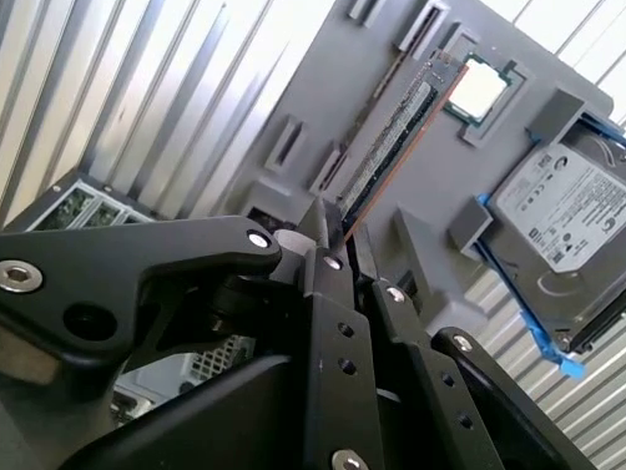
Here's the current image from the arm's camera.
whats closer to the camera the tray at <326, 87> or the ram at <395, 139> -> Looking at the tray at <326, 87> and the ram at <395, 139>, what sits nearer the lens is the ram.
whats closer to the camera pixel <135, 380> or pixel <203, 129> -> Looking at pixel <135, 380> and pixel <203, 129>, what sits nearer the lens is pixel <135, 380>.
whats closer to the camera pixel <372, 43> or pixel <217, 192> -> Looking at pixel <372, 43> and pixel <217, 192>, what sits nearer the lens is pixel <372, 43>.
whats closer to the camera pixel <415, 379> or pixel <211, 156> -> Looking at pixel <415, 379> and pixel <211, 156>, what sits nearer the lens is pixel <415, 379>.
What depth would a depth sensor at the camera report for pixel <465, 206>? (Unit: inches) -> The distance between the lens and pixel <465, 206> is 14.9 in.
